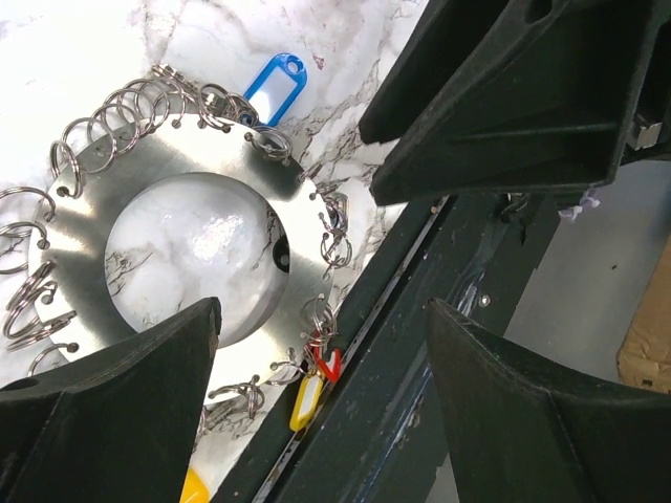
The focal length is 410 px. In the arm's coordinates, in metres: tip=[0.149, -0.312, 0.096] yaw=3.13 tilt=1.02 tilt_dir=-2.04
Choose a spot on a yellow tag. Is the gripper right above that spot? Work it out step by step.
Yellow tag: pixel (310, 385)
Spot straight below the gripper: (234, 291)
Offset right in the image ≈ 0.051 m
Offset up in the image ≈ -0.060 m
Image right, in the arm's axes = (cos(yaw), sin(yaw)) = (cos(3.13), sin(3.13)) = (-1.000, 0.012)
Image up, in the arm's axes = (-sin(yaw), cos(yaw)) = (-0.012, -1.000)
Move = offset right * image right + offset up * image up = 0.051 * (-1.000, 0.012) + (-0.060) * (-0.012, -1.000) = (-0.050, 0.061) m
New position = tip + move = (0.149, -0.312) + (-0.050, 0.061) = (0.099, -0.251) m
Length of the move = sqrt((-0.050)^2 + 0.061^2) = 0.079 m
Lined up (within 0.02 m)? 0.079 >= 0.02, so no
